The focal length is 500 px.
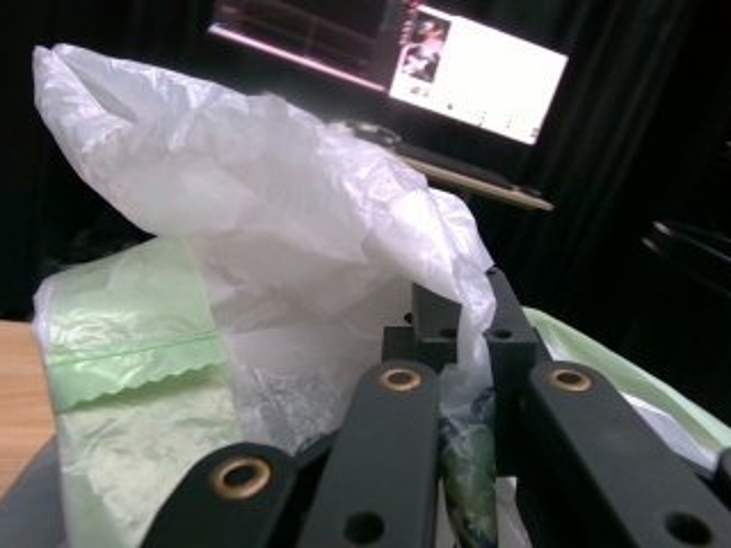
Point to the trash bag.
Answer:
(263, 229)

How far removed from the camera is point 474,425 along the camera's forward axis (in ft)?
0.261

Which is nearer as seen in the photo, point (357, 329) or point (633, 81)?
point (357, 329)

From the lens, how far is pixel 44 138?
123.2 cm

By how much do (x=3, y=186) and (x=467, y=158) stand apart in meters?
1.593

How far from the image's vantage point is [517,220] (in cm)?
233.7

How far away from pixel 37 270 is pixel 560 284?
2.236 meters

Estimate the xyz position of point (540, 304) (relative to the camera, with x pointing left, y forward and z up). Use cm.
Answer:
(-93.4, 258.0, -16.5)

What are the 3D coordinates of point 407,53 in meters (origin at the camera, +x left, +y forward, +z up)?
(-0.152, 1.745, 0.780)

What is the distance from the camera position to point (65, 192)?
1497 mm

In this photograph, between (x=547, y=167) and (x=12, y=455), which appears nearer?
(x=12, y=455)

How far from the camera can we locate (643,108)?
228.4 centimetres

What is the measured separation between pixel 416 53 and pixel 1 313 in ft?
4.896

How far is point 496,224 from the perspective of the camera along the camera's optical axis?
2.320m

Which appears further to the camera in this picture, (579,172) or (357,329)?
(579,172)

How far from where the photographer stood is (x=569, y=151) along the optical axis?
2.264m

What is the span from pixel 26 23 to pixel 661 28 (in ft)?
7.832

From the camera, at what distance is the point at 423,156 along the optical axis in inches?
64.70
